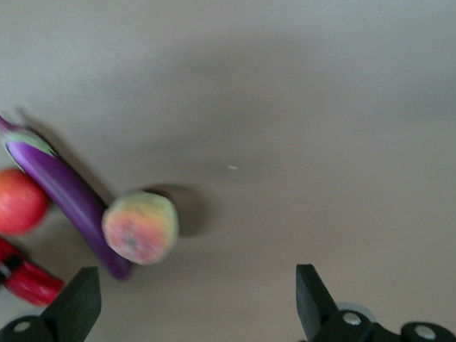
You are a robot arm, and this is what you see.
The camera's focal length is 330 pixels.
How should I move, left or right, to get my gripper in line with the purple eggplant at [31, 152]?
left
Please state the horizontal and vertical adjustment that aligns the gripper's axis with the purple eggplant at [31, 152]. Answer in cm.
You'd move 19.7 cm to the left and 3.3 cm up.
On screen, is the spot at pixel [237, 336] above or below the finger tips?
In the shot, the spot at pixel [237, 336] is below the finger tips.
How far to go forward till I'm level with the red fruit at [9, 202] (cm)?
Approx. 20.4 cm.
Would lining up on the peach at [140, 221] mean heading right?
no
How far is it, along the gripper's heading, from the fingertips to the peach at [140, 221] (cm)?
17.8 cm in the pointing direction.
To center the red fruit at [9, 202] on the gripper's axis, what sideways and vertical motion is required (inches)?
To center the red fruit at [9, 202] on the tool axis, the gripper moves 8.7 in to the left and 0.9 in down.
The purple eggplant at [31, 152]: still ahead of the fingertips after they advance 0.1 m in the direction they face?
yes
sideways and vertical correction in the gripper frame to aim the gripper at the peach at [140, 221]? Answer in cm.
To center the peach at [140, 221] on the tool axis, the gripper moves 6.9 cm to the left and 3.5 cm down.
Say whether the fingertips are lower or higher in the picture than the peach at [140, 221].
The fingertips are lower in the picture.
